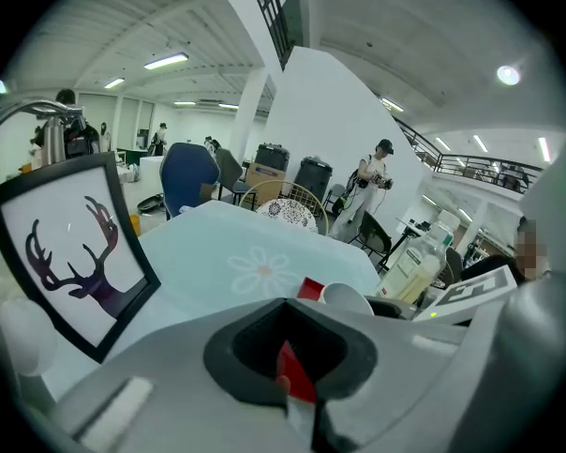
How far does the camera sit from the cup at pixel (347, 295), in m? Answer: ~0.17 meters
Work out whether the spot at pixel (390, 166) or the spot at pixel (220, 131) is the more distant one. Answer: The spot at pixel (220, 131)
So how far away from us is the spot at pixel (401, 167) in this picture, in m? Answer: ~2.48 meters
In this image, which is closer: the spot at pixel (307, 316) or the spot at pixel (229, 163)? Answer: The spot at pixel (307, 316)
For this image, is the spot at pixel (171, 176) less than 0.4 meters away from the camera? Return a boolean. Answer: False
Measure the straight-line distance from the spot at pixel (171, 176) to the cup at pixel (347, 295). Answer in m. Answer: ~1.05 meters
